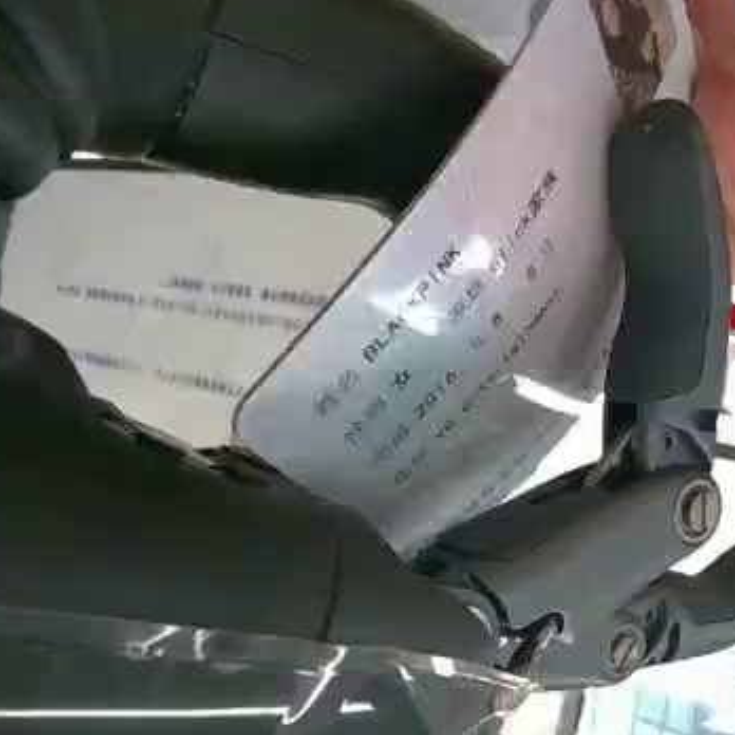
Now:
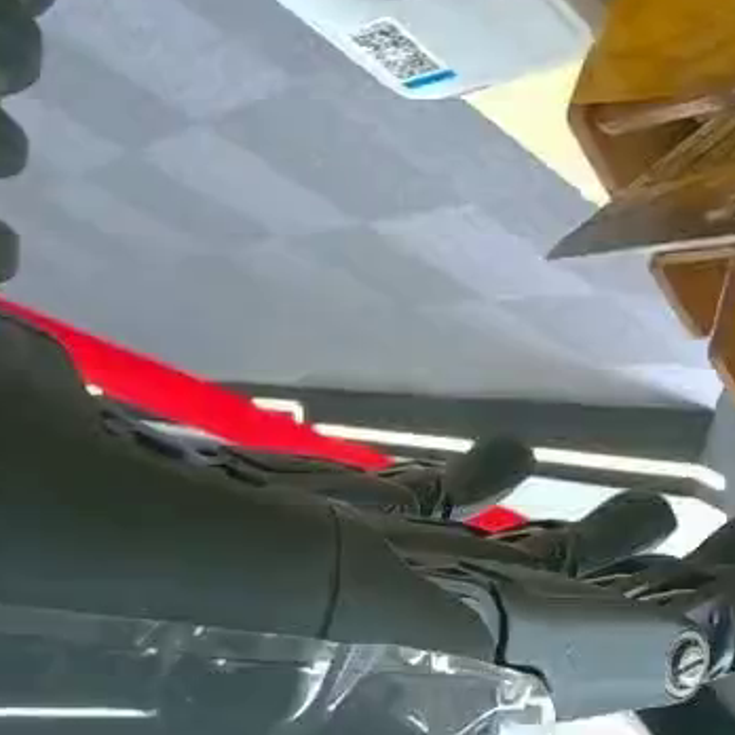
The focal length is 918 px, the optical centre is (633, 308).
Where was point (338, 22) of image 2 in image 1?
out of view
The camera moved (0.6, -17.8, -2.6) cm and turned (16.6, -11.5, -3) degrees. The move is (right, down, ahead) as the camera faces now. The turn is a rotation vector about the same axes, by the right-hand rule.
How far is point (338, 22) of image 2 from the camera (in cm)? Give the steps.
Same point in image 1: out of view, so can't triangulate
Depth by eye ≈ 23.7 cm
